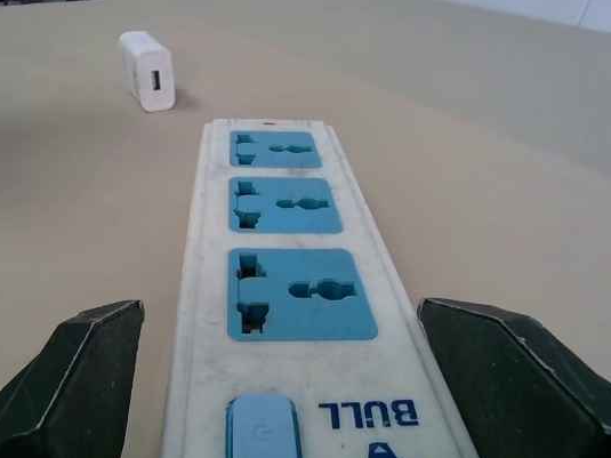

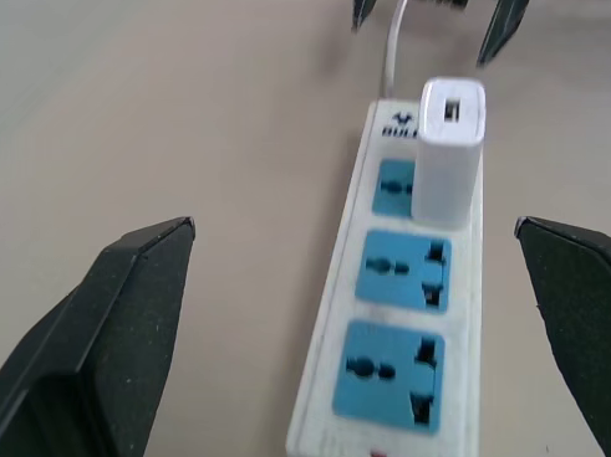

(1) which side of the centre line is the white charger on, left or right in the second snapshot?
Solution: right
